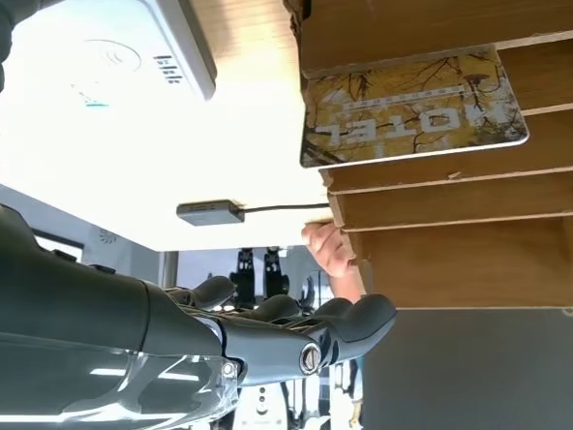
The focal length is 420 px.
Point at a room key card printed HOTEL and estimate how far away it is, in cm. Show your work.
Position in the image: (435, 106)
Edge pixels: (305, 121), (514, 95)
Span in pixels = √((514 − 305)² + (121 − 95)²) = 211 px
True span ≈ 5.7 cm
Distance from the camera = focal length × true span ÷ span in pixels = 420 × 5.7 ÷ 211 = 11.3 cm
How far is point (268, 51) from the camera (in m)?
0.24
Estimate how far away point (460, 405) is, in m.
0.29
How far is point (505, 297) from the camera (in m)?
0.21
